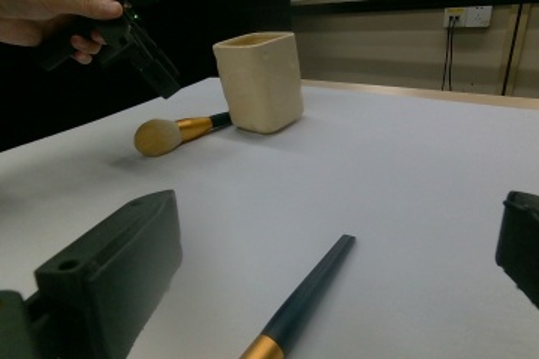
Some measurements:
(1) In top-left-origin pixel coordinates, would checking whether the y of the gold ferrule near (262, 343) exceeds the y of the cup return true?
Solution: yes
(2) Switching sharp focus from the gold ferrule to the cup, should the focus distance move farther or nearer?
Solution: farther
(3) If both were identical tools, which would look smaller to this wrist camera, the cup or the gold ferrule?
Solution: the cup
